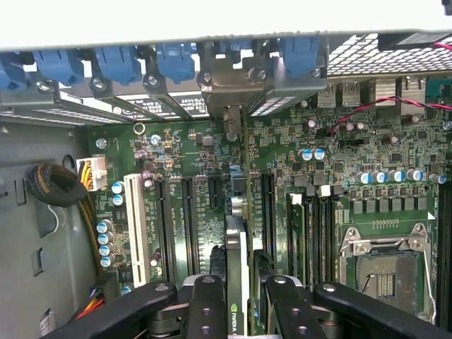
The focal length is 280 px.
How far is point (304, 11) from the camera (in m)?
0.063
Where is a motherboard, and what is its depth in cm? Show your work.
Location: (342, 207)
Edge pixels: (108, 182), (439, 213)
Size in pixels = √((439 - 108)² + (213 - 182)²) = 332 px
Real size ≈ 26.7 cm
Distance from the camera = focal length × real size / size in pixels = 280 × 26.7 / 332 = 22.5 cm
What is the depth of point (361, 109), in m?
0.192
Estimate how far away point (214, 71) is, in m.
0.102
